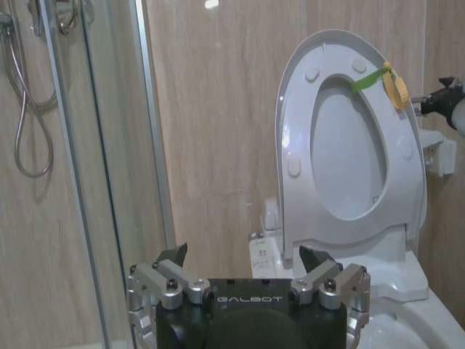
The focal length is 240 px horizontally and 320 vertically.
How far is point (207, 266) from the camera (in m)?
1.031
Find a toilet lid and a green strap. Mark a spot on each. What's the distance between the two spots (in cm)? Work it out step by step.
Toilet lid: at (349, 155), depth ≈ 68.8 cm
Green strap: at (365, 83), depth ≈ 64.0 cm
Gap in the image plane ≈ 14.7 cm
Depth gap = 68.8 - 64.0 = 4.8 cm
Distance = √(gap in the image plane² + depth gap²) = √(14.7² + 4.8²) = 15.5 cm
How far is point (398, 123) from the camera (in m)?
0.624
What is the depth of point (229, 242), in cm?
102.0
